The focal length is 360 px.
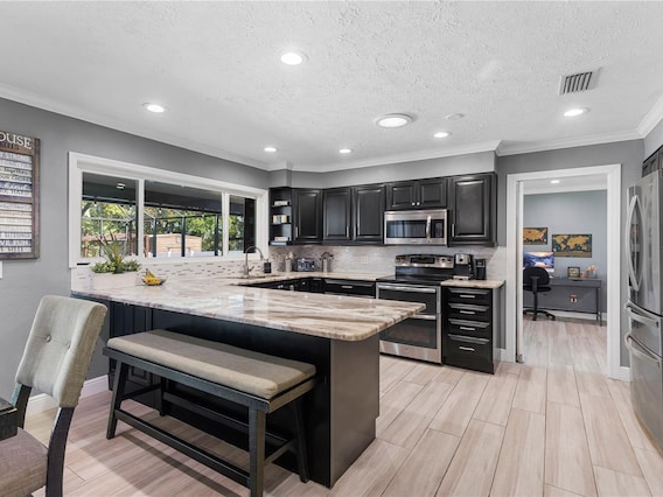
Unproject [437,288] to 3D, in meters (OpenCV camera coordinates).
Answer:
(1.15, 0.44, 3.90)

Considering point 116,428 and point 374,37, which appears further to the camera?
point 116,428

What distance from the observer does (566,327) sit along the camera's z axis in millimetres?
5900

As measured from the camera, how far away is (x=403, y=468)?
6.95 ft

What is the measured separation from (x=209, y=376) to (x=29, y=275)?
1.99 m

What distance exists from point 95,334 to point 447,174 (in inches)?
152

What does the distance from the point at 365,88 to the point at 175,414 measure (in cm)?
281

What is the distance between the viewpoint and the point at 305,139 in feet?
12.7

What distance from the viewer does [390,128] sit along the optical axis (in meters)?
3.50

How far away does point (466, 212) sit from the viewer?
4.13 metres

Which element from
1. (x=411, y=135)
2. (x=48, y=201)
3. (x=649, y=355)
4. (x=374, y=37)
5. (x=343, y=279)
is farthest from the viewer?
(x=343, y=279)

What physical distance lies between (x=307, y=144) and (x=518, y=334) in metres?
3.27

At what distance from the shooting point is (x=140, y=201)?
3642mm

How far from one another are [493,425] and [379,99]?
8.55ft

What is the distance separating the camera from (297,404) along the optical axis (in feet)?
6.32

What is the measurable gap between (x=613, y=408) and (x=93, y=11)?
4.41 meters

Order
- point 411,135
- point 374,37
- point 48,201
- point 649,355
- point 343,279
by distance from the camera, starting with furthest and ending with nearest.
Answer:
1. point 343,279
2. point 411,135
3. point 48,201
4. point 649,355
5. point 374,37

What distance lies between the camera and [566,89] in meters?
2.56

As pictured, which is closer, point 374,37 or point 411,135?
point 374,37

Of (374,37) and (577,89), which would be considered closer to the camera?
(374,37)

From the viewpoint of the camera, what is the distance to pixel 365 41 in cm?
200

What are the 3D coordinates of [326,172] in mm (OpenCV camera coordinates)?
(-77, -1112, 5191)

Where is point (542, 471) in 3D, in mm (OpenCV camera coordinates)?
(1230, 1305, 2090)
